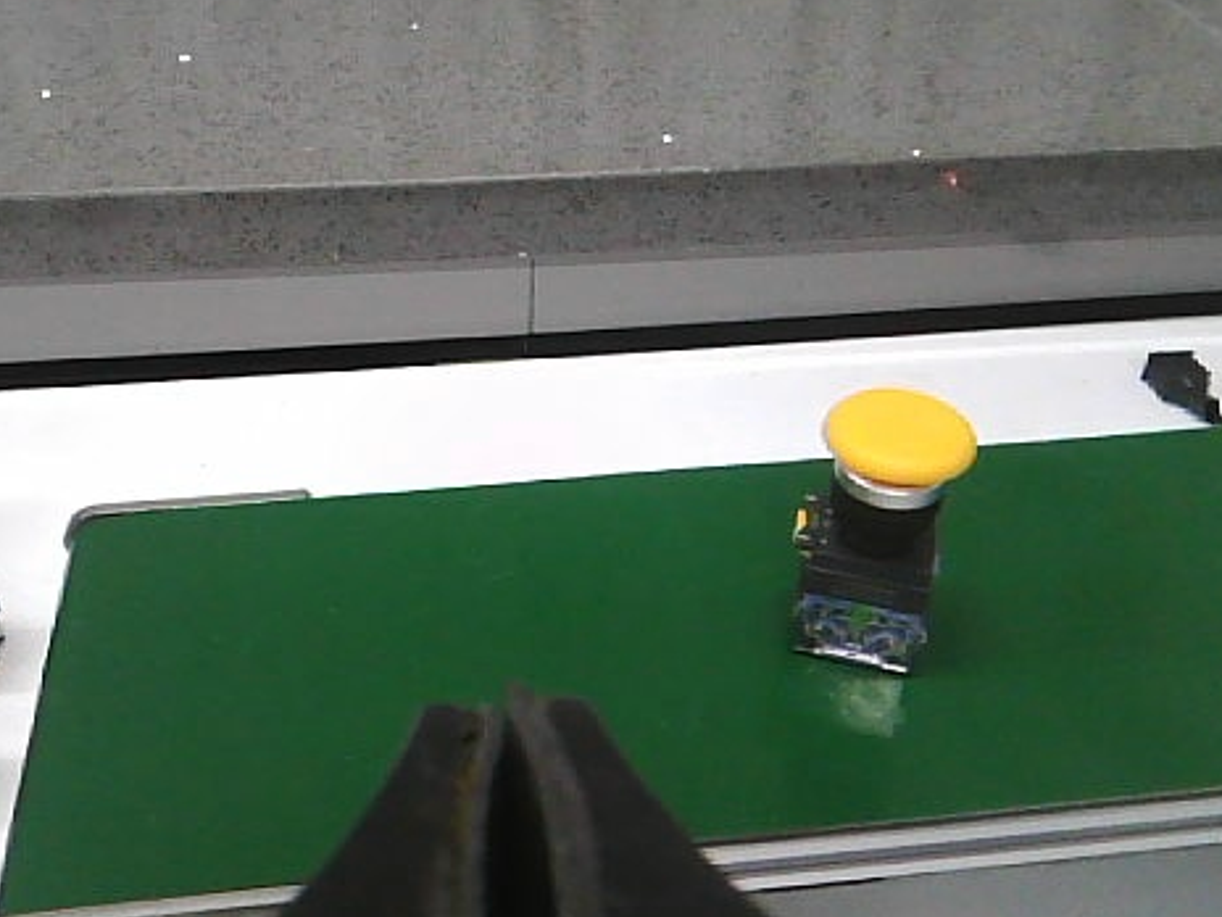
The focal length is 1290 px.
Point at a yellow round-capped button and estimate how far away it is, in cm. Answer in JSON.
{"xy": [888, 436], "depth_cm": 34.3}
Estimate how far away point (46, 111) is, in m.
0.610
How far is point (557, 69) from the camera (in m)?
0.650
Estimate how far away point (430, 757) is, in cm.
10.5
